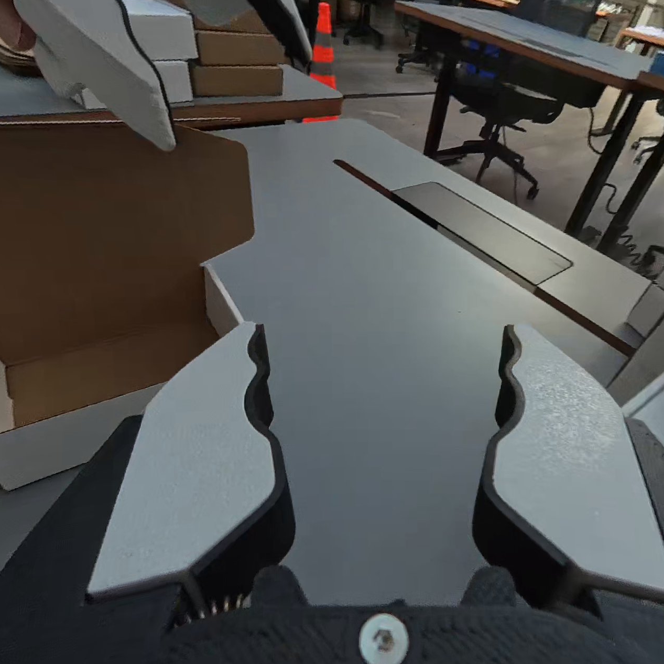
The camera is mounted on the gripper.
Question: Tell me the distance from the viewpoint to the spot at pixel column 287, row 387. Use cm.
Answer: Roughly 33.2 centimetres.

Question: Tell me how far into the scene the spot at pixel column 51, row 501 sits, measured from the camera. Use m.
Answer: Looks like 0.260 metres.

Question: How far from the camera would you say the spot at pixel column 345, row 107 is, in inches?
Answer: That's 131.4 inches.

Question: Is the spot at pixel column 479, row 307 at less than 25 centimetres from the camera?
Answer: no

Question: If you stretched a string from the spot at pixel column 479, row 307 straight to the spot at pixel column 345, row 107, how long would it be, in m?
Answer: The distance is about 3.370 metres.

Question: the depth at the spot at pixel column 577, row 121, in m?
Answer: Roughly 3.805 metres.

